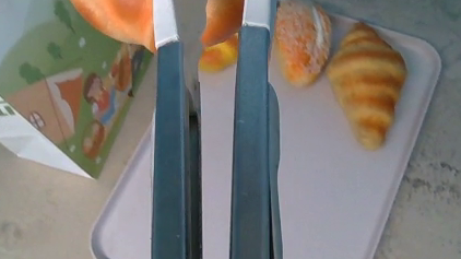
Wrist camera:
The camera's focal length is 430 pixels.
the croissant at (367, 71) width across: 77 millimeters
